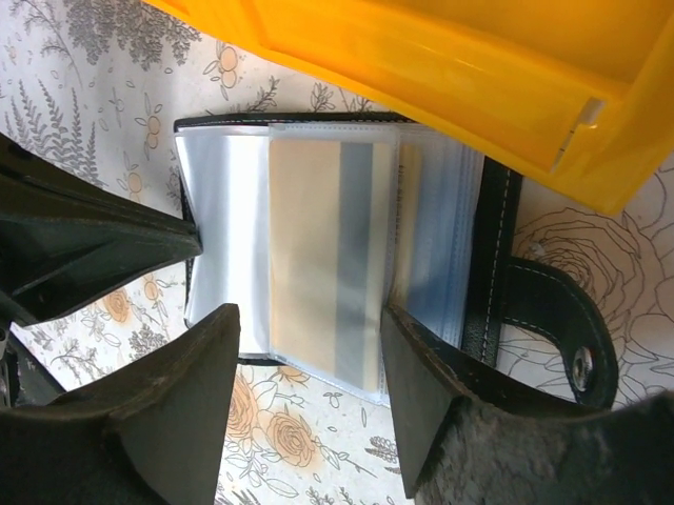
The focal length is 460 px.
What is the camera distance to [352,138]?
14.7 centimetres

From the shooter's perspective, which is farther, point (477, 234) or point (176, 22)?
point (176, 22)

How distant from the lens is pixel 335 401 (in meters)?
0.19

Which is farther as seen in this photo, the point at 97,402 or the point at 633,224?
the point at 633,224

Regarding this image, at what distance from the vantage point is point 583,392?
0.431ft

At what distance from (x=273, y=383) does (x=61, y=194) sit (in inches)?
4.85

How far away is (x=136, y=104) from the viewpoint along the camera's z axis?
23.2 cm

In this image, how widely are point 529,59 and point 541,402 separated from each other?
6.4cm

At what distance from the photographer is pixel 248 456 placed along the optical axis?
233 mm

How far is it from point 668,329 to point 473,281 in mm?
51

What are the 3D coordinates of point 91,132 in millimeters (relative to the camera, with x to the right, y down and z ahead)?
(-146, -71, 261)

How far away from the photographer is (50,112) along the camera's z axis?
28.5 cm

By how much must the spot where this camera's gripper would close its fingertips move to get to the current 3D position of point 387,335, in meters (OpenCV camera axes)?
(0.024, 0.005, -0.011)

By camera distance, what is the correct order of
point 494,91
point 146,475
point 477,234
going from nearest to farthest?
point 146,475 → point 494,91 → point 477,234

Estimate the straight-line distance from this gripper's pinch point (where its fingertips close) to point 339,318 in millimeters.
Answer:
19

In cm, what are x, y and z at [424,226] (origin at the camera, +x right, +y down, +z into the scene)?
(2.7, -0.8, 14.5)

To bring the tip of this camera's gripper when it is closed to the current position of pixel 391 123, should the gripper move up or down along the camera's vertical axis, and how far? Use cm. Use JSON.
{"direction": "up", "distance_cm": 6.1}

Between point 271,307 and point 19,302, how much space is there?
107 millimetres

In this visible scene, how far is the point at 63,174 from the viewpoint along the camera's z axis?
184mm

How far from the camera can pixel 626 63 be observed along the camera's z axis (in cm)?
11.6

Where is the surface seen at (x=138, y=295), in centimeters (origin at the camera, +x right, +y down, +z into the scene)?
(-11.8, 2.5, 26.4)

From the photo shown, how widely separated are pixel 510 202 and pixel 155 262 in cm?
15.4

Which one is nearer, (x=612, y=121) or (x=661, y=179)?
(x=612, y=121)

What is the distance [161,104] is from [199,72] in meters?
0.03

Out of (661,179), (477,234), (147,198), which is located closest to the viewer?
(661,179)

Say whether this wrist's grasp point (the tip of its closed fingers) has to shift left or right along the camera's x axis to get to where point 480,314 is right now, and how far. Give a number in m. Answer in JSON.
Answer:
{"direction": "right", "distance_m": 0.054}

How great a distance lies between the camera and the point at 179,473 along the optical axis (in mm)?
83
